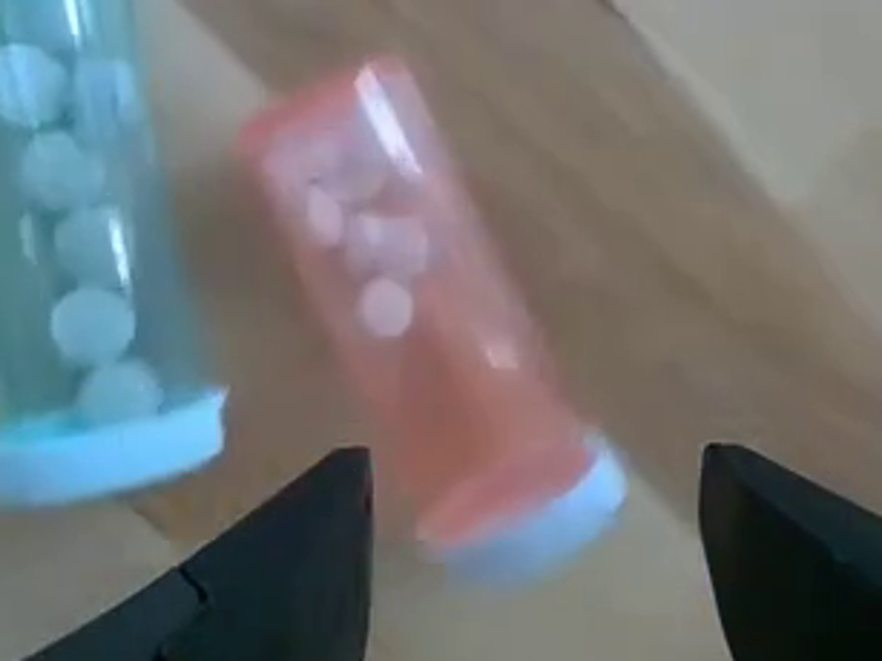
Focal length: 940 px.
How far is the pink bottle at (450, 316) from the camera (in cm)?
13.0
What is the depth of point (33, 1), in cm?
10.7
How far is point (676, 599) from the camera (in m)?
0.144
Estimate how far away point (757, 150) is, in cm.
13.8
